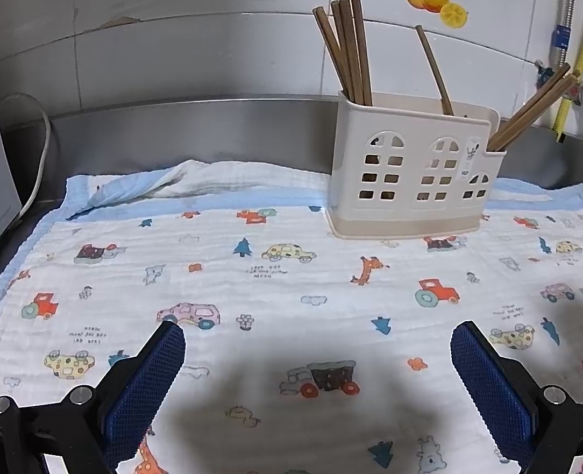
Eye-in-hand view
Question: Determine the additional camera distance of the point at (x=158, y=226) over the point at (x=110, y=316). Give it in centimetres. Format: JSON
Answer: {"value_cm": 10.2}

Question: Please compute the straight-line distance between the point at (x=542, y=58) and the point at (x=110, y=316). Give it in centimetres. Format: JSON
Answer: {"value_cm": 68.4}

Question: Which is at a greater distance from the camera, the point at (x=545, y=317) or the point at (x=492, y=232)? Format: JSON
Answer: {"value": "point at (x=492, y=232)"}

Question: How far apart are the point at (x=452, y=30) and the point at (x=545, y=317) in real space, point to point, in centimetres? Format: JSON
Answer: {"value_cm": 38.4}

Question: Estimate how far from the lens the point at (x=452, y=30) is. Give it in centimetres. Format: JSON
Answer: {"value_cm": 35.3}

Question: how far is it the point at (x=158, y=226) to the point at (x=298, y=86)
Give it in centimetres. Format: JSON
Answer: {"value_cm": 24.2}

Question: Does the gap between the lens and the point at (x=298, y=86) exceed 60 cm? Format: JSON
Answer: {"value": false}

